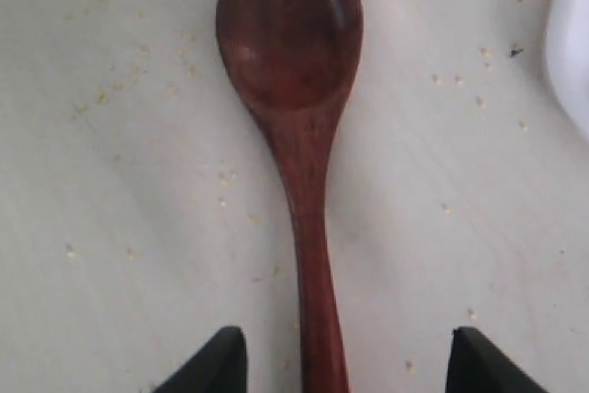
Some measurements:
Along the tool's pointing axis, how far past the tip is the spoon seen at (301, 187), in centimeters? 4.0
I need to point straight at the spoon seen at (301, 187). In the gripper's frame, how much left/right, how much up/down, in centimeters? left 1.3 / up 2.9
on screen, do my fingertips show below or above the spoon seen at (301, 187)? below
